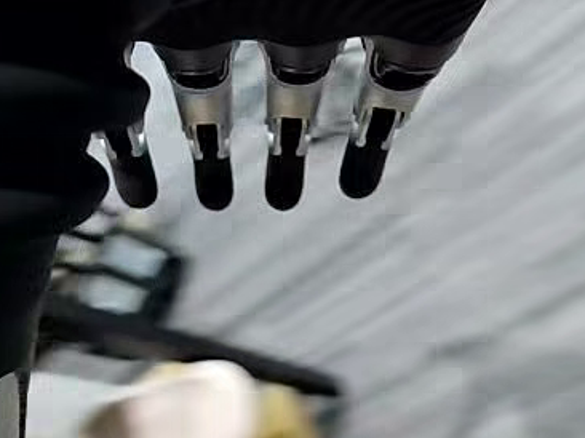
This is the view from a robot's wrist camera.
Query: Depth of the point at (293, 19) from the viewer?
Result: About 8.6 cm
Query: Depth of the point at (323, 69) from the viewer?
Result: About 14.0 cm
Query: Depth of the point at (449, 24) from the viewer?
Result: About 9.3 cm
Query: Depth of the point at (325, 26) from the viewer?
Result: About 8.8 cm
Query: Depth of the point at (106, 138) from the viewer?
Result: About 15.6 cm
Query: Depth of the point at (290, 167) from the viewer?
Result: About 18.2 cm
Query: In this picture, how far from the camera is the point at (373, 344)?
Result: About 84.0 cm
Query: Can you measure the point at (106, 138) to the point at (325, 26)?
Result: About 9.2 cm
